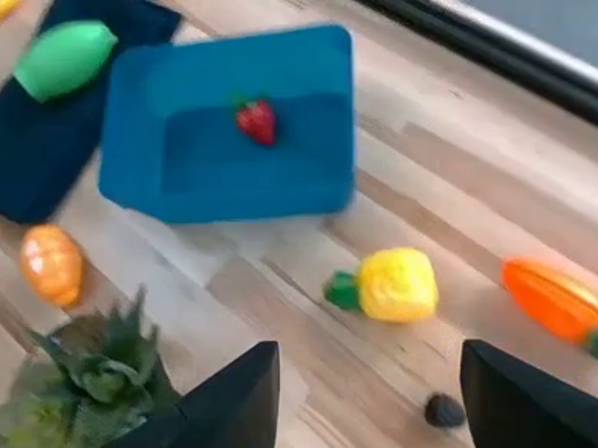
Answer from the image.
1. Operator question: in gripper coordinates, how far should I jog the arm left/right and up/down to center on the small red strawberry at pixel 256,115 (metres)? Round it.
left: 0.07 metres, up: 0.04 metres
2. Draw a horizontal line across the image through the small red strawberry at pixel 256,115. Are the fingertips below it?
yes
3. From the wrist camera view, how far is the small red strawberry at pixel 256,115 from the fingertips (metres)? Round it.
around 0.32 metres
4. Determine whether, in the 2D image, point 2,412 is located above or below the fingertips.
below
